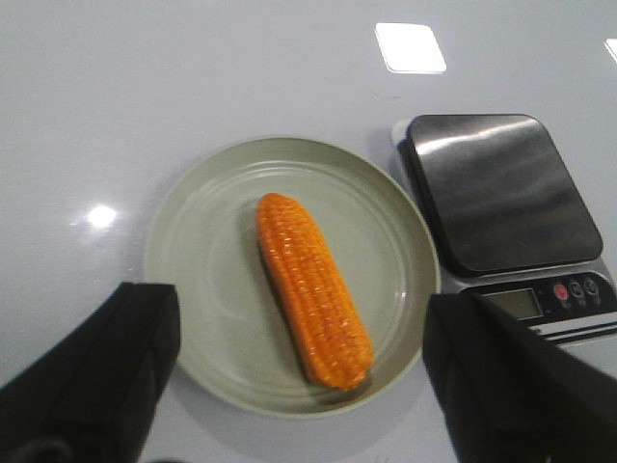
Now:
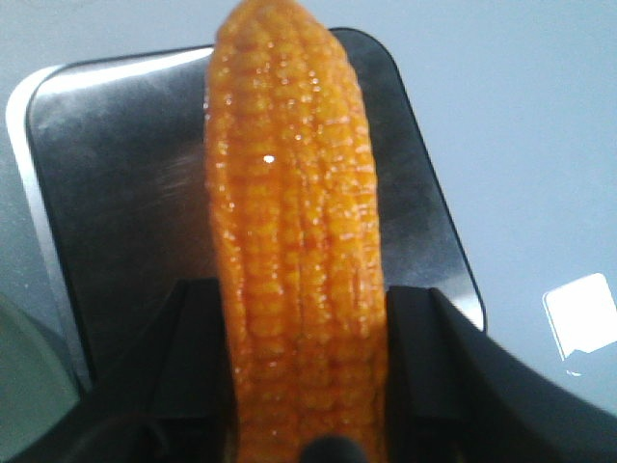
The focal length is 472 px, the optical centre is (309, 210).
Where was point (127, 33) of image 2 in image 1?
[410, 114]
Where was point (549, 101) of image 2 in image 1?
out of view
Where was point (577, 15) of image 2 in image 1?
out of view
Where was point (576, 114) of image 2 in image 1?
out of view
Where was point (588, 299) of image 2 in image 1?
out of view
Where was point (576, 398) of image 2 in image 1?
on the gripper
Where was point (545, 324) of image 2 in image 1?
out of view
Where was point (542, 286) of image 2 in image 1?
out of view
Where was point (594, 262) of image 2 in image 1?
out of view
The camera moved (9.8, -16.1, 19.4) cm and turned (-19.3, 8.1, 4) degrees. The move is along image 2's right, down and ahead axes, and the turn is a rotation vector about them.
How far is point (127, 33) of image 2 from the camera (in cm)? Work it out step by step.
Same point in image 1: (410, 114)
Lens distortion: small
With the camera's turn undone = (410, 114) rotated by (19.3, -8.1, -4) degrees = (337, -73)
Shift in x = 337 - 127 = 210 px
Pixels from centre = 337 - 309 = 28 px
Depth = (focal length * move right - pixels from centre * move ahead) / shift = (472 * 9.8 - 28 * 19.4) / 210 = (4625.6 - 543.2) / 210 = 4082.4 / 210 = 19.4 cm
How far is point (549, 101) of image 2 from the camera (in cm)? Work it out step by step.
Same point in image 1: out of view, so can't triangulate
Estimated depth ≈ 27.3 cm
